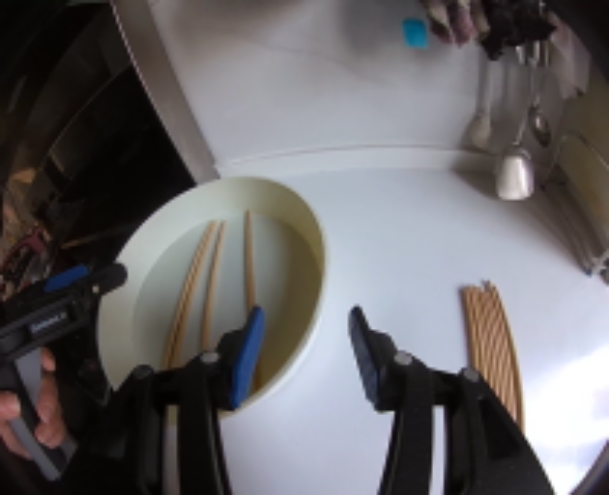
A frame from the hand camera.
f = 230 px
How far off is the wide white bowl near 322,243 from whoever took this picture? The depth is 0.189 m.
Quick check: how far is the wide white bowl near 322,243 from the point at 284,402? They're about 0.152 m apart.
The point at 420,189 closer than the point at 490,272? No
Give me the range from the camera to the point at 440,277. That's 0.236 m.
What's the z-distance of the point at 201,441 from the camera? Approximately 0.041 m.
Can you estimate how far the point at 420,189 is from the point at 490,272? The distance is about 0.167 m.
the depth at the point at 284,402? That's 0.193 m.
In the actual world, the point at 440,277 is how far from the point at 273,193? Just about 0.217 m.
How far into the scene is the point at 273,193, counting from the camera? Roughly 0.265 m.
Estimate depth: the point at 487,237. The point at 487,237 sits about 0.251 m away.
